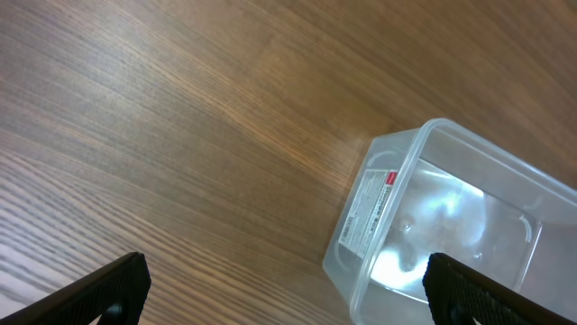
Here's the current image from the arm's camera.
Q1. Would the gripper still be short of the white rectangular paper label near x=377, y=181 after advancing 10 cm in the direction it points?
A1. yes

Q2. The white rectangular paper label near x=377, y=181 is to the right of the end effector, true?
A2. yes

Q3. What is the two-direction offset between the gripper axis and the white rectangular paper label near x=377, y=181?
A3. 8.5 cm to the right, 6.6 cm down

